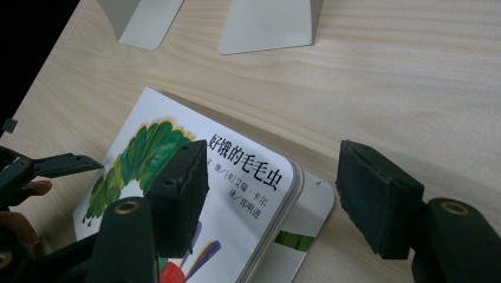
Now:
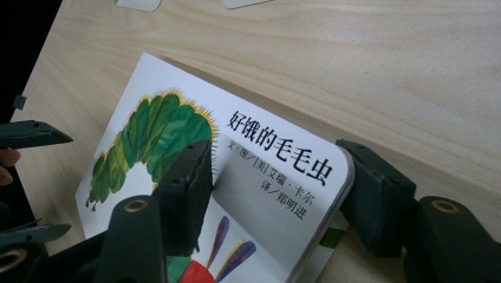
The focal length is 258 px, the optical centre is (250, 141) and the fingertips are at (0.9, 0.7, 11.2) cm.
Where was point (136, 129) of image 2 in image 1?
[134, 151]
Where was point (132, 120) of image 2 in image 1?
[131, 144]
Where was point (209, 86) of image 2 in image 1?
[196, 114]
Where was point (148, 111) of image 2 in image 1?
[145, 136]
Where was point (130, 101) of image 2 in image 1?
[131, 128]
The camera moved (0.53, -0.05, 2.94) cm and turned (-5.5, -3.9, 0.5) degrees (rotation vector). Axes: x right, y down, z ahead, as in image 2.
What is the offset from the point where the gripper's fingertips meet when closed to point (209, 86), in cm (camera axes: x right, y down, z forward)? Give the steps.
Match in image 1: (196, 114)
Lens distortion: small
Without the rotation = (196, 114) rotated by (5.5, 3.9, -0.5) degrees = (213, 89)
Disparity in x = 213 - 209 = 4 px, too small to triangulate
Depth ≈ 13.0 cm
Right of the camera = (x - centre x) × depth / focal length = (209 - 250) × 13.0 / 258 = -2.1 cm
Down from the camera = (y - centre y) × depth / focal length = (86 - 141) × 13.0 / 258 = -2.8 cm
Offset = (right, down, depth) - fingertips = (-2.1, -2.8, 13.0) - (0.9, 0.7, 11.2) = (-3.0, -3.5, 1.8) cm
Would closing now pinch that exact spot? no
